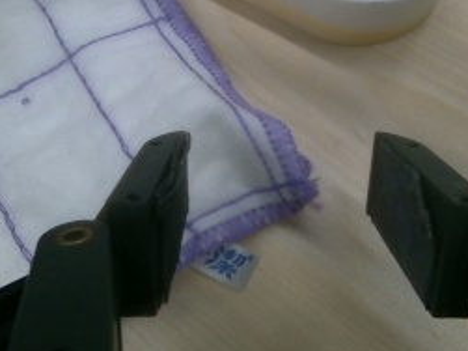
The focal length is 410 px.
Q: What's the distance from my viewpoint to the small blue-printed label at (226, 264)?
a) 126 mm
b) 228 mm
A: a) 126 mm
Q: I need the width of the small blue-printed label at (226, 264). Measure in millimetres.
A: 14 mm
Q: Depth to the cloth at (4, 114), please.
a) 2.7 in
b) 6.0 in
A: b) 6.0 in
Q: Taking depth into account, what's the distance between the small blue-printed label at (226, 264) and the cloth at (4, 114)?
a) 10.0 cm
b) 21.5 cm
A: a) 10.0 cm
